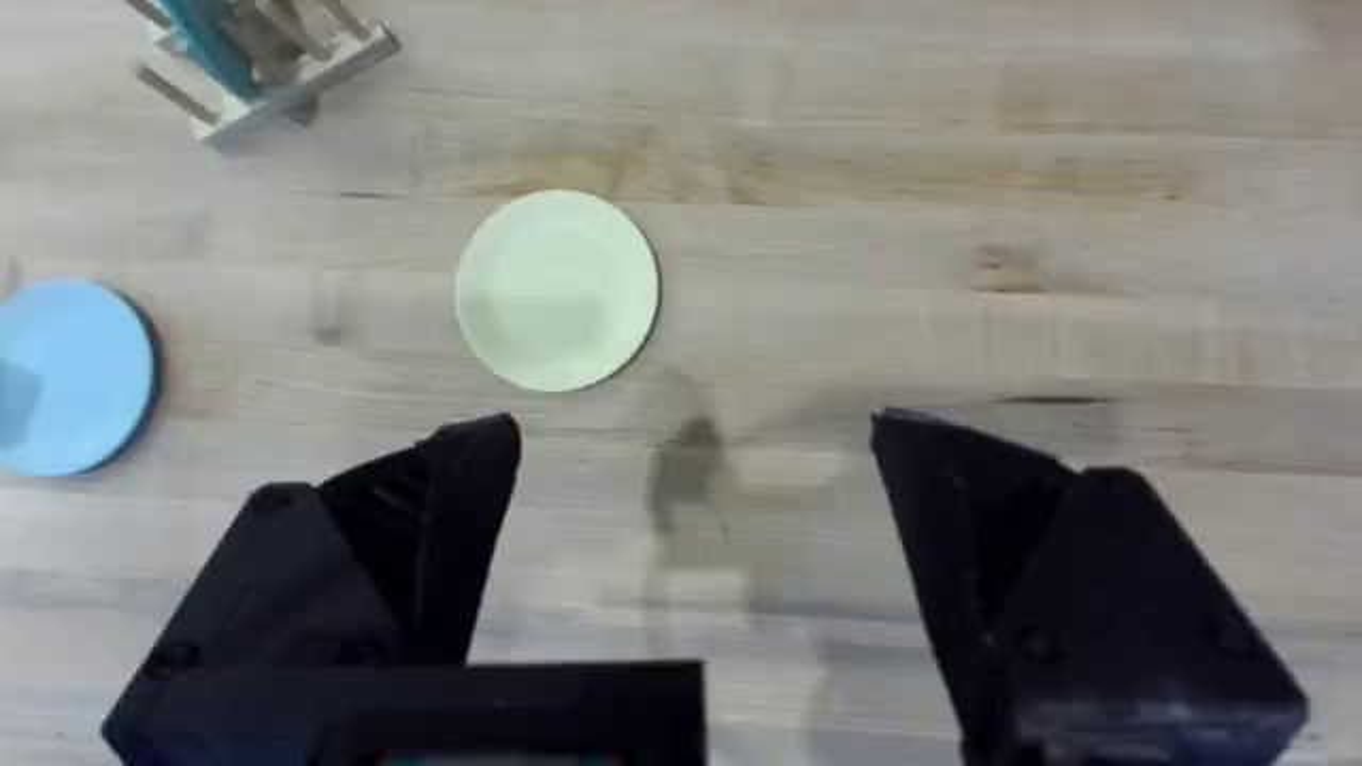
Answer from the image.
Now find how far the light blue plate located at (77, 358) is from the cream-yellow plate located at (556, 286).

285 millimetres

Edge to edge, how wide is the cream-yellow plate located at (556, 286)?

115 millimetres

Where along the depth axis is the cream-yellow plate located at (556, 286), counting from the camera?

436 millimetres

